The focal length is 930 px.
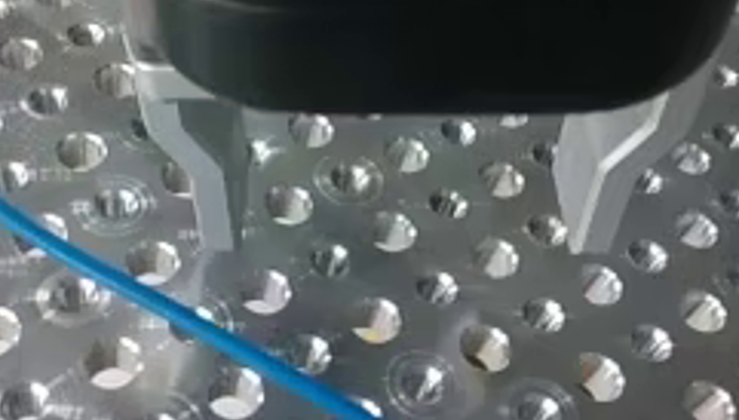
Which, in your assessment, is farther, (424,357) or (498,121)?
(498,121)

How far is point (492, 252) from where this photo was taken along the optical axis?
0.585 ft

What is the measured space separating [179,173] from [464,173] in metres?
0.057

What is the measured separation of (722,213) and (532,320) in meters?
0.054

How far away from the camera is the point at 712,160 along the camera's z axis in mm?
206

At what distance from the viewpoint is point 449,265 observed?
0.572 feet

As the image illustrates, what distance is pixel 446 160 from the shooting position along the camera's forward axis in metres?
0.190

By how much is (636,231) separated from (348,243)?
59mm

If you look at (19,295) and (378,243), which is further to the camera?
(378,243)

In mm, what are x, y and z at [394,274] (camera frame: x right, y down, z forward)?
(4, 12, 171)

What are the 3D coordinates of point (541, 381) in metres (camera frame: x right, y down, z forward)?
(0.030, 0.030, 0.163)

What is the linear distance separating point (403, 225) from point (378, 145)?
0.064 ft

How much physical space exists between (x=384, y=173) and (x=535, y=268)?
0.034 metres

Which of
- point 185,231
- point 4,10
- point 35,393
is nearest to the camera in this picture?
point 35,393

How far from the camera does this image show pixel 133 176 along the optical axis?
172 mm

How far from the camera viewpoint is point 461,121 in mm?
197

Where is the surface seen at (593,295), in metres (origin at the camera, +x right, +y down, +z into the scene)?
(0.042, 0.016, 0.178)

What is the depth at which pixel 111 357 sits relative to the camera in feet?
0.492

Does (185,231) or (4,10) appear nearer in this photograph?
(185,231)

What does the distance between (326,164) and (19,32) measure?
69mm

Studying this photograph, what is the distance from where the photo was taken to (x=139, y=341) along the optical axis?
0.153 meters

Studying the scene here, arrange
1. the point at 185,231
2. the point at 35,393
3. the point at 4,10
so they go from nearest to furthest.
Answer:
1. the point at 35,393
2. the point at 185,231
3. the point at 4,10

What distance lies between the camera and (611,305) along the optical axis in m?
0.177
